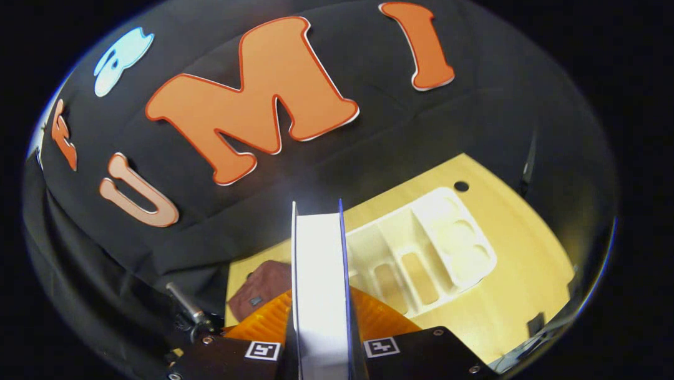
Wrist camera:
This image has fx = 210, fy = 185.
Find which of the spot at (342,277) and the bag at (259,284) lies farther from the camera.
The bag at (259,284).
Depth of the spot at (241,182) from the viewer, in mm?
484 mm.
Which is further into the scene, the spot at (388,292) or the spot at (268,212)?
The spot at (268,212).
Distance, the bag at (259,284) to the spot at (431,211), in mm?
567 mm.
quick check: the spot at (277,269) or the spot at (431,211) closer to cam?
The spot at (431,211).
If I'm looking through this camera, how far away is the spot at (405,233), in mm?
444 mm.
